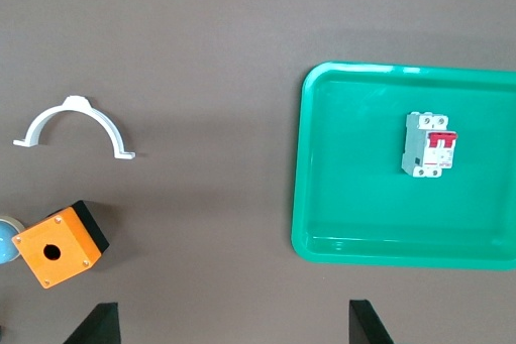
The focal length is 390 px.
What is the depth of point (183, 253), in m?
0.55
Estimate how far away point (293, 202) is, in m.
0.54
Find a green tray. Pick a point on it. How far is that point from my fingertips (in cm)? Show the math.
Where the fingertips would meet: pixel (234, 308), depth ≈ 16.4 cm
Green tray: pixel (358, 215), depth ≈ 54.0 cm
Forward = object depth − fingertip depth = 54.0 − 16.4 = 37.6 cm
Right of the fingertips ≈ 14.8 cm
Down from the fingertips ≈ 0.9 cm
Total distance = √(forward² + right² + down²) = √(37.6² + 14.8² + 0.9²) = 40.4 cm
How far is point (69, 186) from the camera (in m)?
0.53
